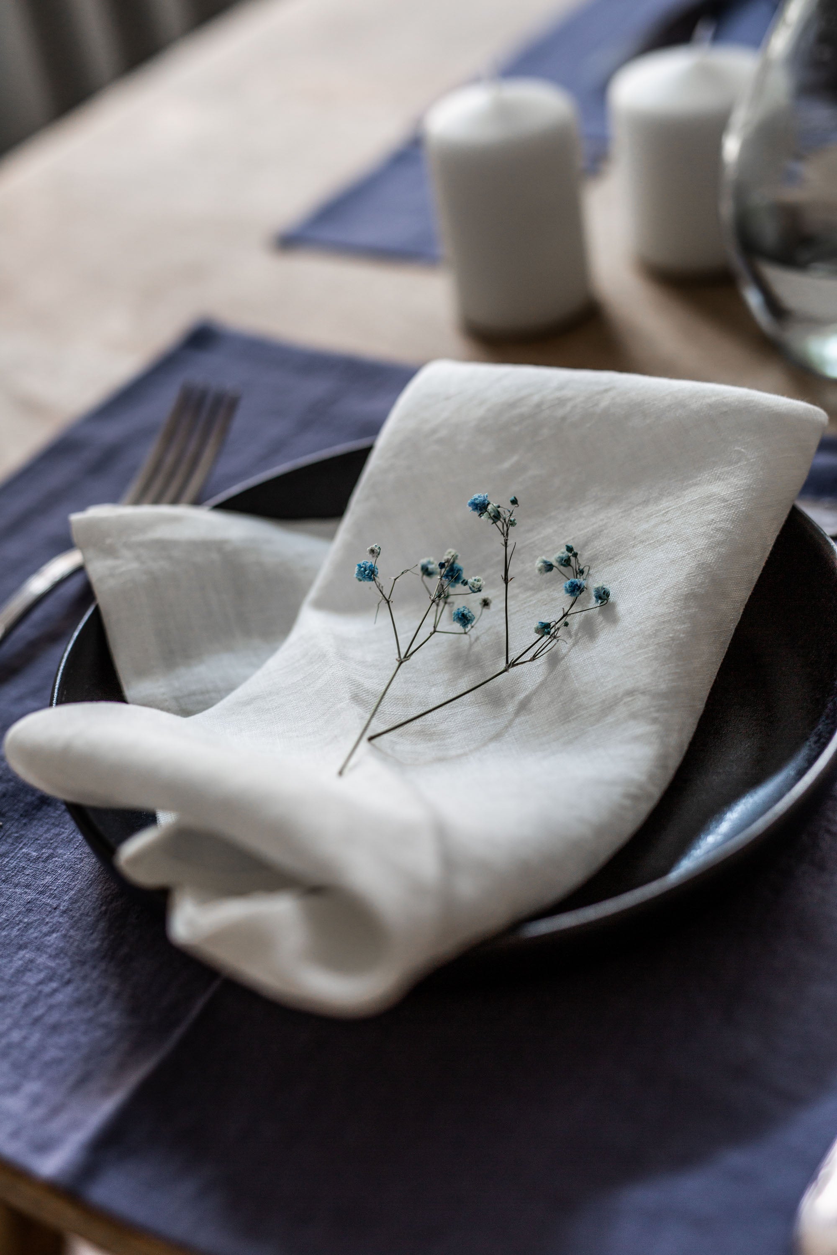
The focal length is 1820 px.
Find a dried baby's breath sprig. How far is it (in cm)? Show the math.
Location: (543, 625)
Endpoints: (353, 751), (566, 545)
Span in the image = sqrt((566 - 353)**2 + (751 - 545)**2) = 296 px
Real span ~ 9.0 cm
Depth = focal length * real span / span in the image = 1820 * 9.0 / 296 = 55.3 cm
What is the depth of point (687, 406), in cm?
56.3
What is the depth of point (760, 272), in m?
0.718
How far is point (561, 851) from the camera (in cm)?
48.0
